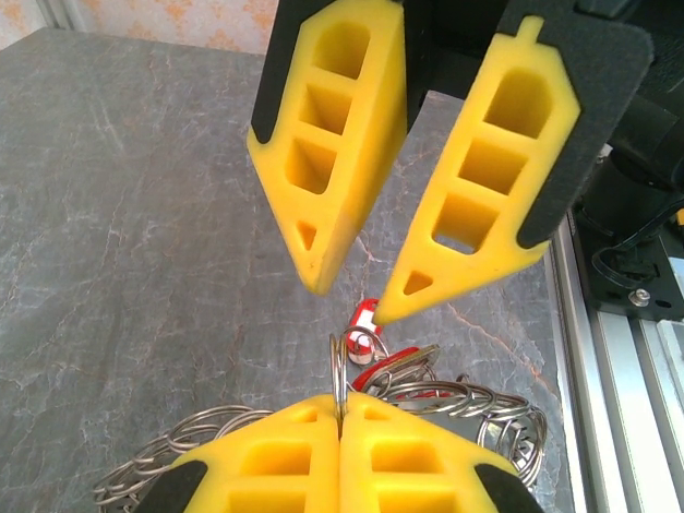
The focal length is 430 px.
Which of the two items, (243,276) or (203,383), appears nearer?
(203,383)

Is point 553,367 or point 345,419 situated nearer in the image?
point 345,419

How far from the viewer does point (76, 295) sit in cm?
31.6

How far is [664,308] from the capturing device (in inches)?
12.69

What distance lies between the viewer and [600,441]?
264 millimetres

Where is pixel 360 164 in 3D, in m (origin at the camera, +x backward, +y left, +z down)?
(-0.092, -0.004, -0.020)

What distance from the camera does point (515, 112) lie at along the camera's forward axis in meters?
0.085

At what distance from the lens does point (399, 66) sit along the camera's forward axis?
0.309ft

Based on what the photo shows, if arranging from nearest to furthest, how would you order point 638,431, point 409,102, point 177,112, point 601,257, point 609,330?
point 409,102 < point 638,431 < point 609,330 < point 601,257 < point 177,112

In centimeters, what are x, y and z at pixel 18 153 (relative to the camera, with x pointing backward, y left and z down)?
(-42.8, 33.1, -10.5)

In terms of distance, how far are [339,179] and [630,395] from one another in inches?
11.50

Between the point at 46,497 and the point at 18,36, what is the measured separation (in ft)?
2.228

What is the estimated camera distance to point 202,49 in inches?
23.70

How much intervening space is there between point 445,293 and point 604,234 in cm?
33.7

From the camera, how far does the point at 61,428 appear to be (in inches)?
9.93

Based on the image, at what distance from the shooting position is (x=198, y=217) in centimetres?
37.6

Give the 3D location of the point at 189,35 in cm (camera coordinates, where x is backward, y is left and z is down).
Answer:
(-66.8, 24.2, -34.9)

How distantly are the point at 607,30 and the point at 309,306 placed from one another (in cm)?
26.7

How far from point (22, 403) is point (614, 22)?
33.6cm

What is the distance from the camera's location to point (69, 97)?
0.503 metres

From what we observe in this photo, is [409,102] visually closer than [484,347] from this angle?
Yes

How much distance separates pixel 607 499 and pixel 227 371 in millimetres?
237

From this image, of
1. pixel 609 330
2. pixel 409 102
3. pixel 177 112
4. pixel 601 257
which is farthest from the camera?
pixel 177 112
